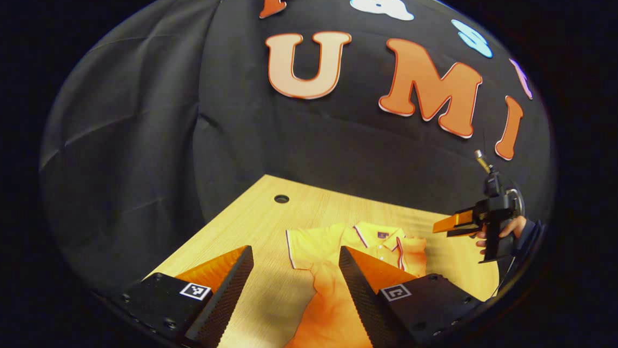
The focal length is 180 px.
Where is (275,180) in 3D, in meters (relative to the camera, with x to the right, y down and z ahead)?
(-0.155, 0.034, 0.788)

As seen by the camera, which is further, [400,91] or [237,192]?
[237,192]

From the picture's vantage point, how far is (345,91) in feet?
1.658

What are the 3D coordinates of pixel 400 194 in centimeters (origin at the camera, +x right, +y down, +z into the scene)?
(38.3, 9.5, 64.3)

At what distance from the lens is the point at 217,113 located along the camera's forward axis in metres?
0.655

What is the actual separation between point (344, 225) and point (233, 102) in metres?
0.689

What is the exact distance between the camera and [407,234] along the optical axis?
0.511m

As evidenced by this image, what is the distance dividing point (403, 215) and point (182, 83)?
1.136 meters

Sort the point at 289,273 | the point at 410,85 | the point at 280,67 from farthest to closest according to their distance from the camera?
the point at 280,67 → the point at 410,85 → the point at 289,273

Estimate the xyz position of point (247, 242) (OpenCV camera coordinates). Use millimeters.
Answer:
(-164, 213, 418)

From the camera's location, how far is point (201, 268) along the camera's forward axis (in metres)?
0.088

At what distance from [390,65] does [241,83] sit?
1.836 feet

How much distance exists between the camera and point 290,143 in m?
0.664

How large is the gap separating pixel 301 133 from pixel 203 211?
0.676 m

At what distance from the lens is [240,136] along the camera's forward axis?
68.0 centimetres

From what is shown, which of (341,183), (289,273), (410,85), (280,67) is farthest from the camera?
(341,183)

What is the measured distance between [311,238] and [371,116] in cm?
48.2

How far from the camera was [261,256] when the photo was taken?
0.381 m

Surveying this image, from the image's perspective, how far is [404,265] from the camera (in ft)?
1.205

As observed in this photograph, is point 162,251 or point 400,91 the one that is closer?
point 400,91

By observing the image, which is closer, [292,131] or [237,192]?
[292,131]

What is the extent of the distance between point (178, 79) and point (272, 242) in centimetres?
81.0

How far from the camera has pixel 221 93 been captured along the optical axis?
603mm
